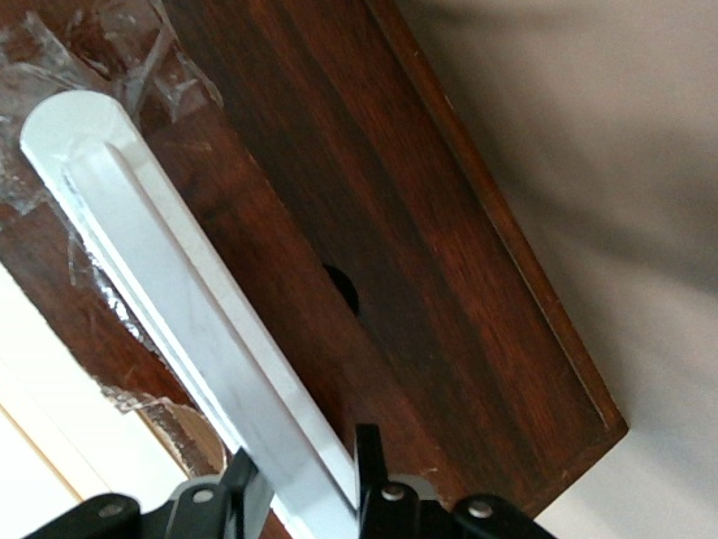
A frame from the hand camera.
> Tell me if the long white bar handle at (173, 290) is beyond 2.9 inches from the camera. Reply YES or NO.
YES
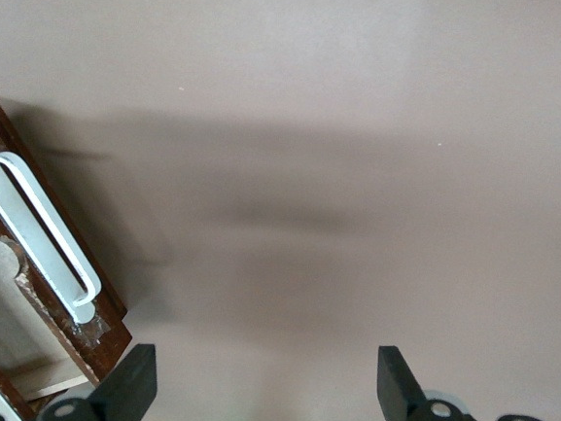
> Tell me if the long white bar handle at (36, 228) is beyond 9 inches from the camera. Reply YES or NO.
YES
